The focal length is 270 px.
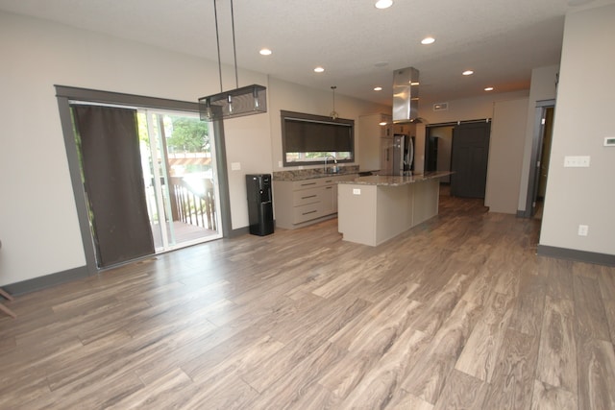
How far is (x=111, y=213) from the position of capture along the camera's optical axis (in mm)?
3432

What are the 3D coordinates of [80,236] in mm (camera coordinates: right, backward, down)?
(-2635, -3180, 368)

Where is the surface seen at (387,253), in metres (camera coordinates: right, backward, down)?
(1.08, -3.69, 0.66)

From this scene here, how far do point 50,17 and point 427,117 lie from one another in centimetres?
842

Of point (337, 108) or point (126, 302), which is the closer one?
point (126, 302)

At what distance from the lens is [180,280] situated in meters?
3.09

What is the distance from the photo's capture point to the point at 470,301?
8.11ft

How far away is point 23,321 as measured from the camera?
2.40 meters

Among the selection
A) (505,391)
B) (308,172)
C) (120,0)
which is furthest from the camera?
(308,172)

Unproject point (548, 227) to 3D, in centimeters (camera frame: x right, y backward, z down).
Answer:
(297, -338, 27)

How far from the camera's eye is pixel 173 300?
2678mm

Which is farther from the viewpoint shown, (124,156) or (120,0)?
(124,156)

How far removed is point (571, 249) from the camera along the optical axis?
3293 mm

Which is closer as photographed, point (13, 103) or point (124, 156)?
point (13, 103)

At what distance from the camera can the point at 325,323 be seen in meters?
2.23

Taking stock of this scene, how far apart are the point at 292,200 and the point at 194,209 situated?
71.8 inches

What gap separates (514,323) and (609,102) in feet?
8.85

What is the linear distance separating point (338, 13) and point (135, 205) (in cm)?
337

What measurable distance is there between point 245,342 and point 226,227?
287cm

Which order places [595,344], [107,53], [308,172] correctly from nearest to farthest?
[595,344]
[107,53]
[308,172]

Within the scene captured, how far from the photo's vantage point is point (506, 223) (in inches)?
200

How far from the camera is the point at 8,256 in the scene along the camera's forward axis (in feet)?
9.07

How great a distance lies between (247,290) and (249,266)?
646 mm
